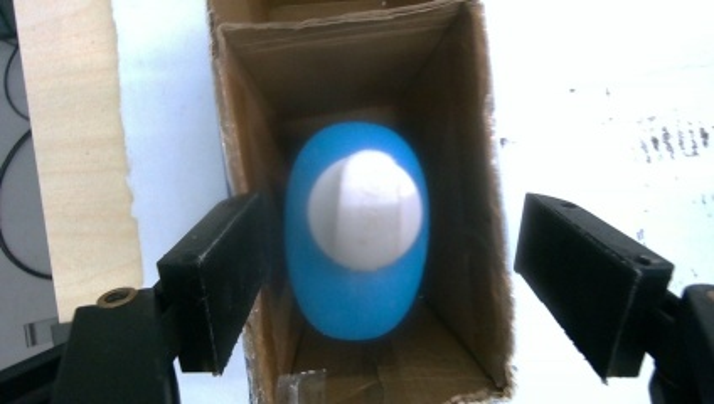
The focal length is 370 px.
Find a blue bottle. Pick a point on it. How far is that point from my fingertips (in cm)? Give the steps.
Where the fingertips would meet: pixel (388, 226), depth ≈ 11.4 cm
Blue bottle: pixel (357, 244), depth ≈ 10.1 cm
Forward = object depth - fingertip depth = 10.1 - 11.4 = -1.3 cm
Right of the fingertips ≈ -0.9 cm
Down from the fingertips ≈ 0.4 cm
Straight-line distance = √(forward² + right² + down²) = √((-1.3)² + (-0.9)² + 0.4²) = 1.6 cm
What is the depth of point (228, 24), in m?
0.128
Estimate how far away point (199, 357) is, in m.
0.072
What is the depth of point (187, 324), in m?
0.070
